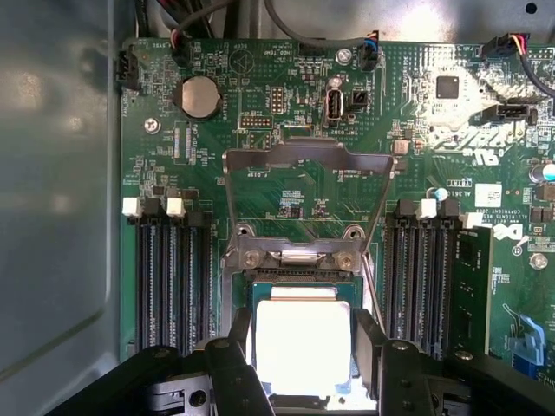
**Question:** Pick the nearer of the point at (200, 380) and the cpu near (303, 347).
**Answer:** The point at (200, 380).

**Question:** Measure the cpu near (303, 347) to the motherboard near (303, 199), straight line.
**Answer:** 7.1 centimetres.

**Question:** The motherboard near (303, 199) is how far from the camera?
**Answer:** 17.2 centimetres.

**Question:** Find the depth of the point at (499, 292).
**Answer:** 17.2 centimetres.

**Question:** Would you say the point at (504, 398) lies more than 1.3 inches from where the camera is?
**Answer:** Yep.

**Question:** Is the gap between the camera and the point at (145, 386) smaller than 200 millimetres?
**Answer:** Yep.

